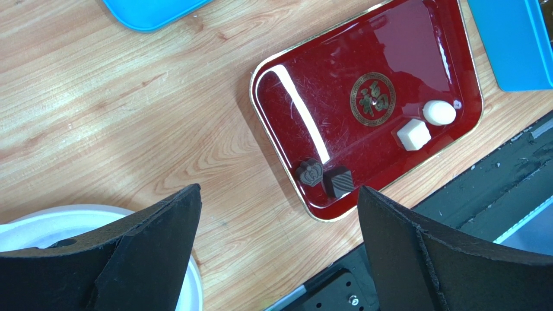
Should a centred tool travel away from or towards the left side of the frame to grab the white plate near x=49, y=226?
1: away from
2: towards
2
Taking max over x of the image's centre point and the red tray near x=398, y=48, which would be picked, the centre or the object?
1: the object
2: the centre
1
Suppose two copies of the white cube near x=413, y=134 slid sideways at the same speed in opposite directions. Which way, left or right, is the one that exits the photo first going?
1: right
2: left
1
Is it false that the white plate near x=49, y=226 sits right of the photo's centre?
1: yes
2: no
1
